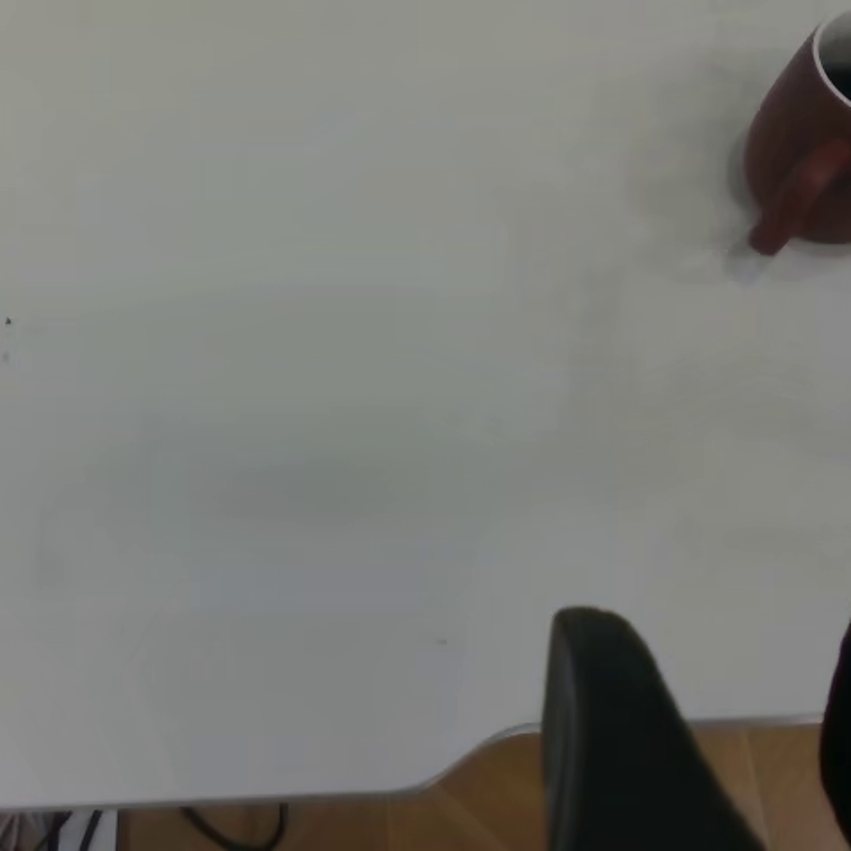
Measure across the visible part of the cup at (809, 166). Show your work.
Real span ≈ 10.1 cm
Opposite edges: (809, 38), (809, 239)
Span in the image = 239 - 38 = 201 px
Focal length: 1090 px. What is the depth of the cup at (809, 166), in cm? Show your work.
Distance from the camera = focal length · real span / span in the image = 1090 · 10.1 / 201 = 54.8 cm
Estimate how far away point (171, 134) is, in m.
0.601
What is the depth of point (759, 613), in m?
0.487
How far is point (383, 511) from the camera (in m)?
0.507
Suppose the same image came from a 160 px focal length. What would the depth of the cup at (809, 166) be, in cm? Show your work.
Distance from the camera = focal length · real span / span in the image = 160 · 10.1 / 201 = 8.0 cm
